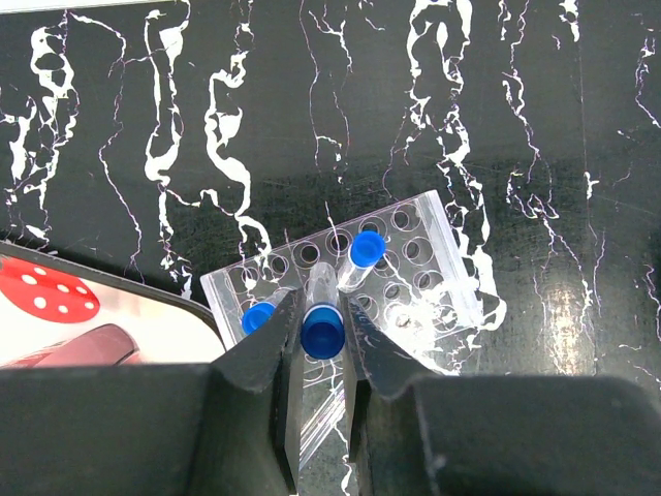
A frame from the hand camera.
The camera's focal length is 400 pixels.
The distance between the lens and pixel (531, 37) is 9.5 inches.
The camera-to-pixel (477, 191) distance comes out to 9.6 inches.
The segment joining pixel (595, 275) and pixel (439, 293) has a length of 3.8 inches.
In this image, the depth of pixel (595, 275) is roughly 9.6 inches.
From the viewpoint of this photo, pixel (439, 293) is 9.6 inches away.
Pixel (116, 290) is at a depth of 9.2 inches.
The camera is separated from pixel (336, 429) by 9.7 inches.
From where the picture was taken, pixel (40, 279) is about 9.5 inches away.
